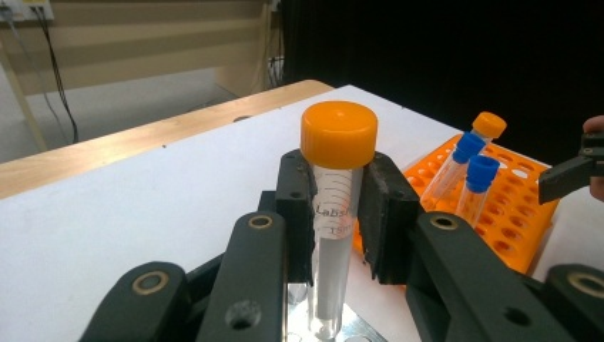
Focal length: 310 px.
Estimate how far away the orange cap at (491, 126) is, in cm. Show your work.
Physical size ≈ 2.0 cm
Endpoints: (478, 117), (500, 132)
Size in pixels = √((500 - 478)² + (132 - 117)²) = 27 px
Distance = focal length × physical size / size in pixels = 310 × 2.0 / 27 = 23.0 cm
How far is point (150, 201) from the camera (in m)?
0.31
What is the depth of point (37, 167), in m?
0.36
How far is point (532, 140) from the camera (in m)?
0.92
